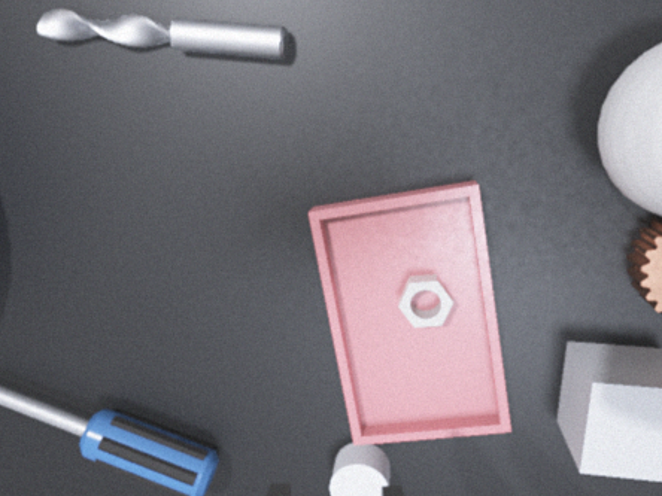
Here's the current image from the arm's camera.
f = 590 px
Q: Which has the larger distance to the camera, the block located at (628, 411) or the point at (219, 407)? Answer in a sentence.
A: Checking the block located at (628, 411) against the point at (219, 407), the farther from the camera turns out to be the point at (219, 407).
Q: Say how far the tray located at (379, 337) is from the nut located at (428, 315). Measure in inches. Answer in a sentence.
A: As the crow flies, the tray located at (379, 337) to the nut located at (428, 315) is 1.0 inches.
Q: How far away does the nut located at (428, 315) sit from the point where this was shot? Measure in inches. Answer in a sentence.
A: Relative to the camera, the nut located at (428, 315) sits at a depth of 9.8 inches.
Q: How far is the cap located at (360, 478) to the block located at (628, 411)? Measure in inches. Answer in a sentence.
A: Measured point to point, the cap located at (360, 478) and the block located at (628, 411) are 4.5 inches apart.
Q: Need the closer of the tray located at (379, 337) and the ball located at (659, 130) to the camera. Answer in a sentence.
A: Checking the tray located at (379, 337) against the ball located at (659, 130), the one with less depth is the ball.
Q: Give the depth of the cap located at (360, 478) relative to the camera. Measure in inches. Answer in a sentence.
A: From the lens, the cap located at (360, 478) is about 10.4 inches away.
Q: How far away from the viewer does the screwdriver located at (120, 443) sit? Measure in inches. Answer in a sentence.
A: In camera coordinates, the screwdriver located at (120, 443) has a depth of 10.7 inches.
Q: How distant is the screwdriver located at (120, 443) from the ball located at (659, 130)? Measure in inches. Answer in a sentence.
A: The distance separating the ball located at (659, 130) and the screwdriver located at (120, 443) is roughly 9.8 inches.
